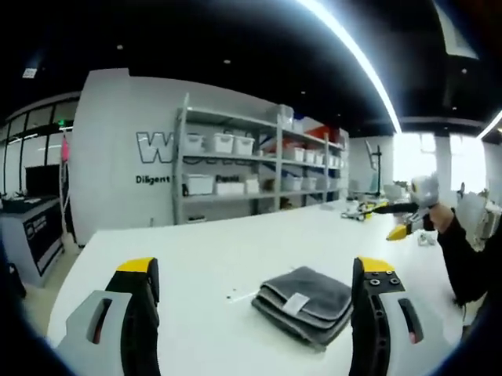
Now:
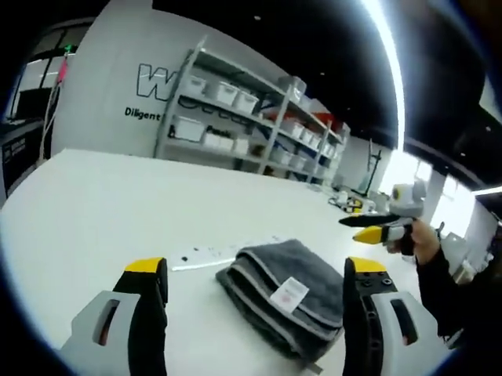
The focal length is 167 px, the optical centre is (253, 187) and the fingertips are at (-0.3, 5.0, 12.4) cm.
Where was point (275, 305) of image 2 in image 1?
[286, 311]
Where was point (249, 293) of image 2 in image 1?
[271, 308]
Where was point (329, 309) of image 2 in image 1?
[327, 308]
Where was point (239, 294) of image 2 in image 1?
[266, 310]
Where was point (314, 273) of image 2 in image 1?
[315, 286]
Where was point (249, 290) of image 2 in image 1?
[271, 306]
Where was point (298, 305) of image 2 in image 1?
[301, 309]
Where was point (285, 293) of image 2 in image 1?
[291, 303]
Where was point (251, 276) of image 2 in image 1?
[270, 298]
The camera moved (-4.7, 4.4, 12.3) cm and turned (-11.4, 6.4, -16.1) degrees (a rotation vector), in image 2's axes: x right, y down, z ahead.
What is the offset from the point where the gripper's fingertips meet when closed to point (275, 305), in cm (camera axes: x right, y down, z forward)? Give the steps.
Same point in image 1: (286, 311)
Lens distortion: too large to triangulate
Estimated depth ≈ 13.8 cm
Right of the camera ≈ 2.2 cm
Down from the camera ≈ 12.0 cm
Offset = (right, down, depth) - fingertips = (2.2, 12.0, 13.8) - (-0.3, 5.0, 12.4) = (2.5, 7.0, 1.4) cm
Between the fingers? no
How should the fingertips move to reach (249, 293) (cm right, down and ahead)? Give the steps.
Same point in image 1: (271, 308)
Lens distortion: too large to triangulate
Estimated depth ≈ 16.0 cm
Right of the camera ≈ -0.5 cm
Down from the camera ≈ 11.8 cm
Offset = (right, down, depth) - fingertips = (-0.5, 11.8, 16.0) - (-0.3, 5.0, 12.4) = (-0.2, 6.8, 3.6) cm
Between the fingers? no
